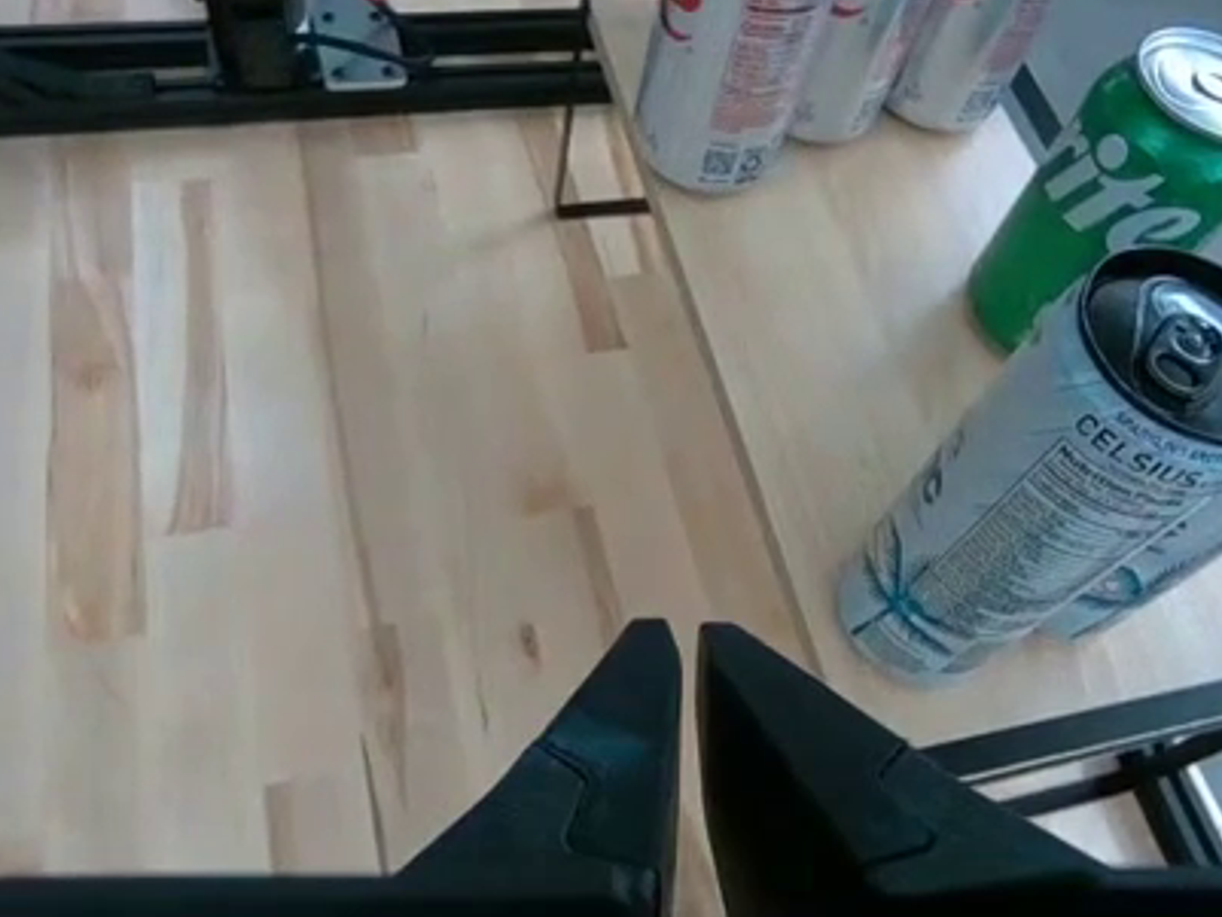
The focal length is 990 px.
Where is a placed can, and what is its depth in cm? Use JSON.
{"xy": [1150, 394], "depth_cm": 21.2}
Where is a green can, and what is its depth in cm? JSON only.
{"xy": [1150, 175], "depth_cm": 32.2}
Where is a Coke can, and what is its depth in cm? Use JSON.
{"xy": [851, 83], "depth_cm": 43.0}
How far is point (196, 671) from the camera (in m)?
0.448
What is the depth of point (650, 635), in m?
0.099
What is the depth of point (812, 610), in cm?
34.5
